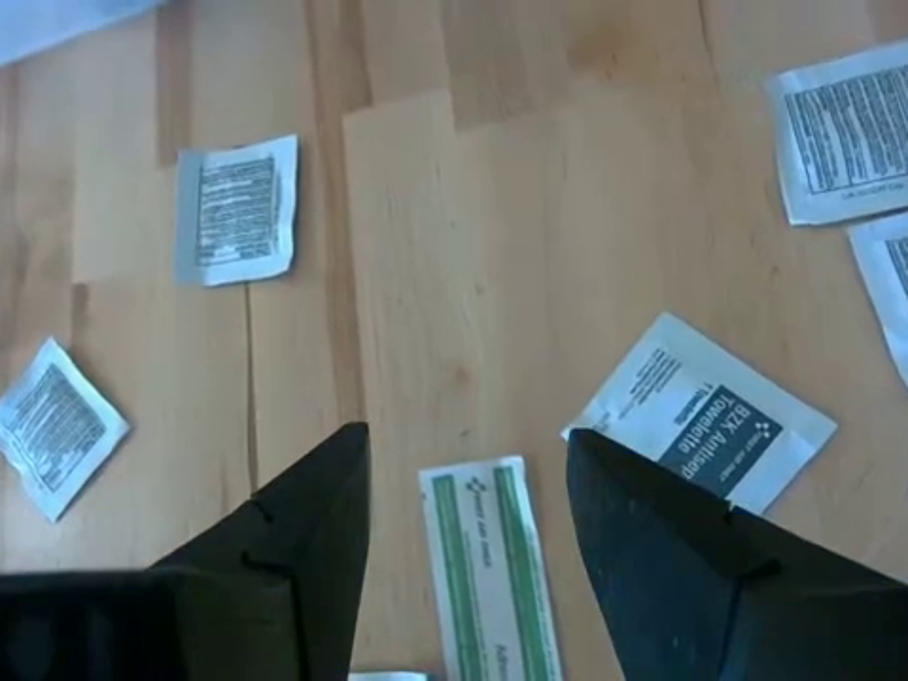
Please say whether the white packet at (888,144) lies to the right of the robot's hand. yep
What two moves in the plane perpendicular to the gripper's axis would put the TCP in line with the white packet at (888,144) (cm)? 12.7cm to the right; 5.0cm up
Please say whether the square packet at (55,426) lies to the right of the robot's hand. nope
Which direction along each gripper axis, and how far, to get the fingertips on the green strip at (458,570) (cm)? 0.2cm to the right; 7.7cm down; 6.1cm forward
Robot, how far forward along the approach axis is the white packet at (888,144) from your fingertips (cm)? 9.1cm
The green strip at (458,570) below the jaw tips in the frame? yep
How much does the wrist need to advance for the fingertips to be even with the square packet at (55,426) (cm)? 12.4cm
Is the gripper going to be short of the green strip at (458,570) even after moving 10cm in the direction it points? nope
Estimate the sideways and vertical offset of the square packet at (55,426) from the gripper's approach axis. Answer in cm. 15.8cm to the left; 6.0cm down
